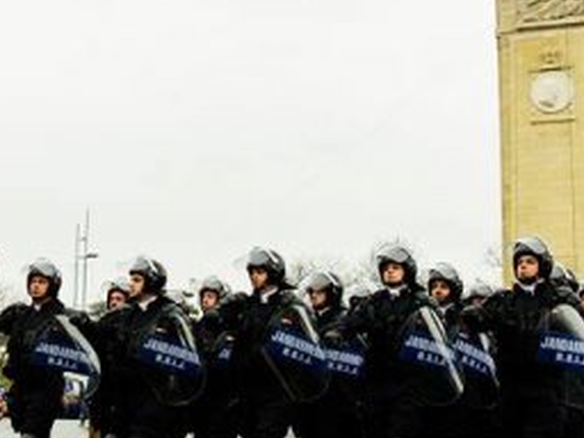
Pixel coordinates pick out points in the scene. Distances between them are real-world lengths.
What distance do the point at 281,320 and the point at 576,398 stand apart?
2.51 meters

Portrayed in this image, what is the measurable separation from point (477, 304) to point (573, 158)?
24170 mm

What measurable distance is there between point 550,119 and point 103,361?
25007 millimetres

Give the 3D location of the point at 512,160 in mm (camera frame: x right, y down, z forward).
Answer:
(6860, -1811, 34171)

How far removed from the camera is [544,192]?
33.3 metres

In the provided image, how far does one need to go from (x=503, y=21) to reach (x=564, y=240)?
7633mm

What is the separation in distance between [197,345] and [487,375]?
2.70m

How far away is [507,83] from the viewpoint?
3467 centimetres

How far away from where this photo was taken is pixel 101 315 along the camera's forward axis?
11696 millimetres

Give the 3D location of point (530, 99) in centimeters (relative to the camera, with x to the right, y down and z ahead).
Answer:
(744, -374, 3417)

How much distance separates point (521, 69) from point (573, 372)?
88.3ft

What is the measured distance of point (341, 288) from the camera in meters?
11.2

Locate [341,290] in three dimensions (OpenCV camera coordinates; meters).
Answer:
(0.50, 0.71, 11.06)

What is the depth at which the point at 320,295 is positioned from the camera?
11012 millimetres

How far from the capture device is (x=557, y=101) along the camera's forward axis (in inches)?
1326

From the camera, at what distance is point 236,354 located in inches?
383

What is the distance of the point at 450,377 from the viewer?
8736mm

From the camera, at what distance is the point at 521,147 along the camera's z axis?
1339 inches
